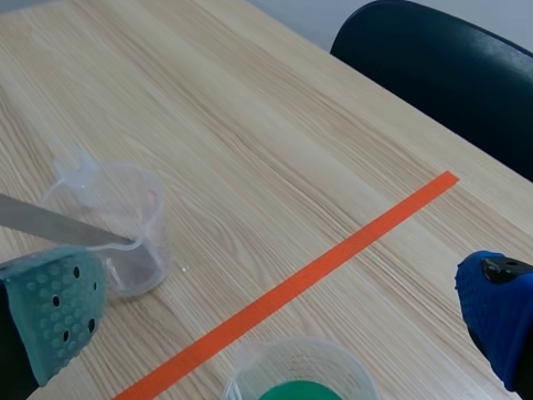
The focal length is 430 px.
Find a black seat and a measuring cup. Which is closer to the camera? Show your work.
Black seat: pixel (477, 83), depth ≈ 54.7 cm
Measuring cup: pixel (109, 196), depth ≈ 37.2 cm
Comparison: 37.2 < 54.7
Answer: measuring cup
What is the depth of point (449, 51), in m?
0.561
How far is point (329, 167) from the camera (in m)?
0.494
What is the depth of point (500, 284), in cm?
9.7
